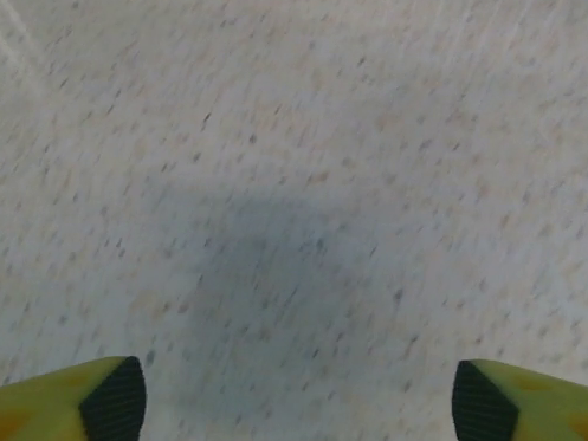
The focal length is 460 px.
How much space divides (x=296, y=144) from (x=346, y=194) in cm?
3.5

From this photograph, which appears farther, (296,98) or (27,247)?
(296,98)

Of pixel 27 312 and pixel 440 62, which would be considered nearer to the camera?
pixel 27 312

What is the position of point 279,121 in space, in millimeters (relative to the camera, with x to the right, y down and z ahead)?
(-7, -48, 221)

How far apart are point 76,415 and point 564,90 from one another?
0.829 feet

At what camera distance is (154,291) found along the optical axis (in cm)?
18.0

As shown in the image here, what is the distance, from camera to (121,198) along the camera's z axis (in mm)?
201

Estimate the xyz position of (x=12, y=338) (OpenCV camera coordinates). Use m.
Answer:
(-0.106, 0.045, 0.172)

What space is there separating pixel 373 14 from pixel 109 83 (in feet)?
0.49

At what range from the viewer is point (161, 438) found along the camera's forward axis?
0.511ft

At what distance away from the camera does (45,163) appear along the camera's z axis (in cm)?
21.0

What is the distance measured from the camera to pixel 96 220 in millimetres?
195

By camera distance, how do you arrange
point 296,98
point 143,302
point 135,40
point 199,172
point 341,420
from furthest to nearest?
point 135,40 → point 296,98 → point 199,172 → point 143,302 → point 341,420

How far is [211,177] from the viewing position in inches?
8.09

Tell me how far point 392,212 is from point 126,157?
0.12 metres

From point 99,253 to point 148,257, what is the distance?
0.02m

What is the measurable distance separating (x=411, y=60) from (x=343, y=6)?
0.183 feet

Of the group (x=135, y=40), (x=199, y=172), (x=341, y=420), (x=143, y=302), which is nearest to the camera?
(x=341, y=420)

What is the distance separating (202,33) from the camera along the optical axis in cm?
25.2

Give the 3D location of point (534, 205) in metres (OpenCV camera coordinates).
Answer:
(0.104, -0.007, 0.198)

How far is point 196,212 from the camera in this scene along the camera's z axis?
0.646ft

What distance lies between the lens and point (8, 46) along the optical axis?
24.8cm

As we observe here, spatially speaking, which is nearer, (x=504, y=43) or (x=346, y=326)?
(x=346, y=326)
